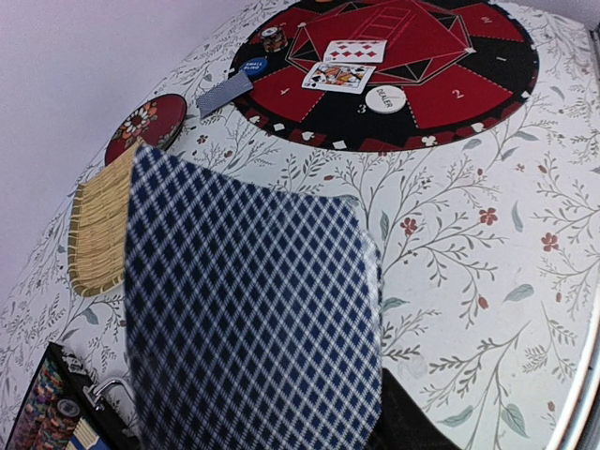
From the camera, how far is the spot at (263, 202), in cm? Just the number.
6.8
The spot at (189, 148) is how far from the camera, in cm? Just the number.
40.1
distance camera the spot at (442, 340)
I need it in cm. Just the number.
21.2
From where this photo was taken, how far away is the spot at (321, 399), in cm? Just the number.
6.1
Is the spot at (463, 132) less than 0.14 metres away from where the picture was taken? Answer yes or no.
No
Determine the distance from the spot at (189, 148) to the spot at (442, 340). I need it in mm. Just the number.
366
